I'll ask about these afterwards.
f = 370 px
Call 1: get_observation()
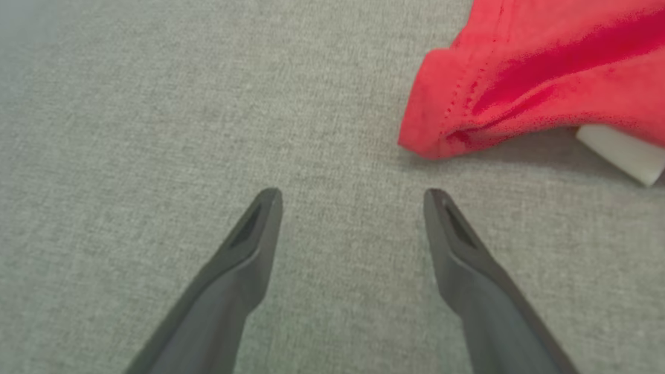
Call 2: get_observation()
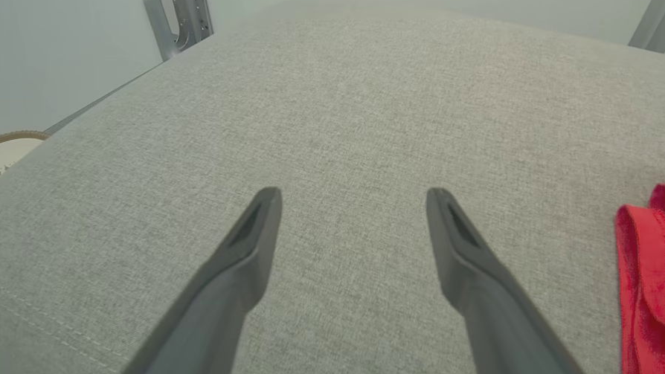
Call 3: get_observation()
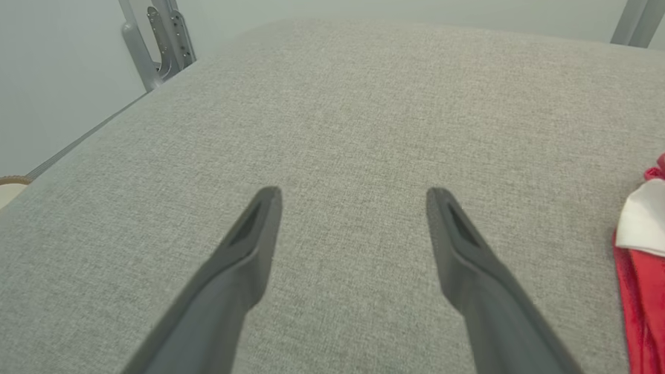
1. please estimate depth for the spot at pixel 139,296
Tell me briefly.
Looks like 0.179 metres.
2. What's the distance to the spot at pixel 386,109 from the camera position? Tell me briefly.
Depth: 0.267 metres.
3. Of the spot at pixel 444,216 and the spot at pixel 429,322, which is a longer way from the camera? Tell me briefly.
Looks like the spot at pixel 429,322.
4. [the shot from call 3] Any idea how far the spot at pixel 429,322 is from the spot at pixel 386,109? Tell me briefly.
They're about 0.159 metres apart.
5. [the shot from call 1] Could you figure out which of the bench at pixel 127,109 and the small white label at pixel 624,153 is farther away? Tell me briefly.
That would be the bench.
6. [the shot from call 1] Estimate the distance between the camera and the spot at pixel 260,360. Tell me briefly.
Around 0.098 metres.
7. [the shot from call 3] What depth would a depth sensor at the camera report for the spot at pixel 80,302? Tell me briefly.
About 0.180 metres from the camera.
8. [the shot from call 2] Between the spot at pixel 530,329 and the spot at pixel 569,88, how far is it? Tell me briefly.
About 0.280 metres apart.
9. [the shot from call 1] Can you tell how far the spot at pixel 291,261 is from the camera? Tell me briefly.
I'd say 0.108 metres.
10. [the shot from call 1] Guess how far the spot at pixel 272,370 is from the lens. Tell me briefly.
0.097 metres or so.
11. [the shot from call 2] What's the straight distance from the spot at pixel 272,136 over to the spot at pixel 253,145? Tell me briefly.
~0.014 metres
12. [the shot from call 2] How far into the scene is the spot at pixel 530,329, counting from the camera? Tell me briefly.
Roughly 0.066 metres from the viewpoint.
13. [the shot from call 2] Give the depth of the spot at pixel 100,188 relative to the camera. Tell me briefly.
Roughly 0.213 metres from the viewpoint.
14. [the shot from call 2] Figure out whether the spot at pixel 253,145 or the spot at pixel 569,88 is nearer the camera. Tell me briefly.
That's the spot at pixel 253,145.
